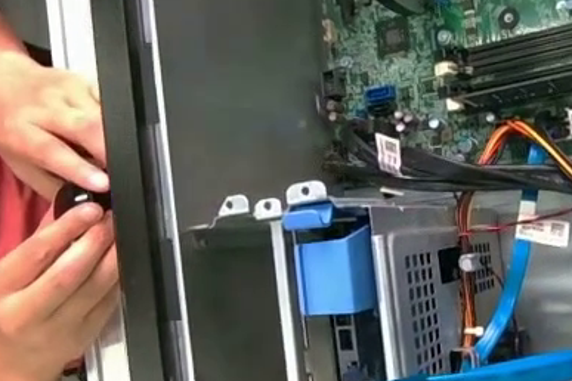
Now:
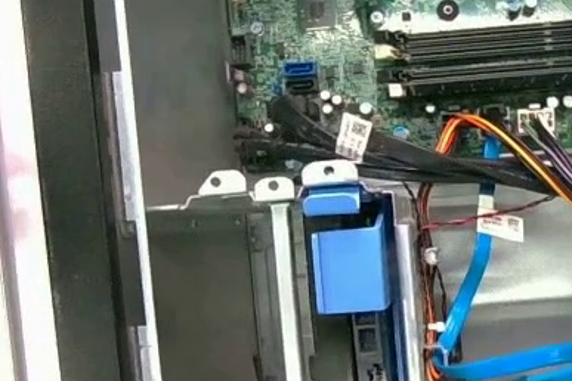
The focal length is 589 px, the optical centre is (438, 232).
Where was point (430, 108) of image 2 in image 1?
[490, 117]
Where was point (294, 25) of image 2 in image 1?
[375, 54]
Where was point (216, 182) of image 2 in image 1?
[230, 205]
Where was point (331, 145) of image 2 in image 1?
[375, 162]
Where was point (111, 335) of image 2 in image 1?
[155, 328]
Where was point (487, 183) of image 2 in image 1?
[527, 189]
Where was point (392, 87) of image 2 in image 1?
[448, 102]
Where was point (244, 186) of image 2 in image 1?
[248, 208]
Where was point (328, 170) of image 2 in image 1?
[305, 190]
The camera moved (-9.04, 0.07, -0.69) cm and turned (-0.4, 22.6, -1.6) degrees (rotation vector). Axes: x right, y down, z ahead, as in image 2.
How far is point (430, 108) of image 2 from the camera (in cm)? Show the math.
Match in image 1: (490, 117)
Lens distortion: small
With the camera's turn undone = (490, 117) rotated by (0.4, -22.6, 1.6) degrees = (255, 106)
Disparity in x = 255 - 430 = -175 px
Pixels from centre = 255 - 438 = -183 px
Depth = (focal length · move right - pixels from centre · move ahead) / disparity = (589 · (-9.04) - (-183) · (-0.69)) / (-175) = (-5324.56 - 126.27) / (-175) = -5450.83 / (-175) = 31.1 cm
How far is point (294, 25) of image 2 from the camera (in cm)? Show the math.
Match in image 1: (375, 54)
Lens distortion: small
With the camera's turn undone = (375, 54) rotated by (0.4, -22.6, 1.6) degrees = (121, 20)
Disparity in x = 121 - 294 = -173 px
Pixels from centre = 121 - 438 = -317 px
Depth = (focal length · move right - pixels from centre · move ahead) / disparity = (589 · (-9.04) - (-317) · (-0.69)) / (-173) = (-5324.56 - 218.73) / (-173) = -5543.29 / (-173) = 32.0 cm
